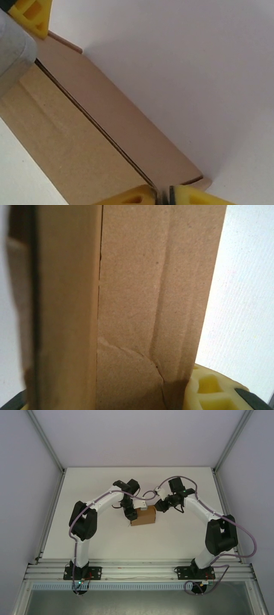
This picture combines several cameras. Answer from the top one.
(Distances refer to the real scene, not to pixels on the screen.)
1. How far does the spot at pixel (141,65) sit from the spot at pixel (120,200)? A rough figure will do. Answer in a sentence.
The Euclidean distance from the spot at pixel (120,200) to the spot at pixel (141,65) measures 18 centimeters.
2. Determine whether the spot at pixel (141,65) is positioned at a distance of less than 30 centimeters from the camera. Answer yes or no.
yes
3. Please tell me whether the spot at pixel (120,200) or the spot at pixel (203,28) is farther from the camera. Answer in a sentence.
Of the spot at pixel (120,200) and the spot at pixel (203,28), the more distant from the viewpoint is the spot at pixel (203,28).
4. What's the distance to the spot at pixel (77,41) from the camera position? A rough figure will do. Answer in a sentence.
The range from the camera to the spot at pixel (77,41) is 27 centimeters.
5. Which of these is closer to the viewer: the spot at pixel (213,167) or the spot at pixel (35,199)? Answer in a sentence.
Comparing the spot at pixel (213,167) with the spot at pixel (35,199), the nearer to the camera is the spot at pixel (213,167).
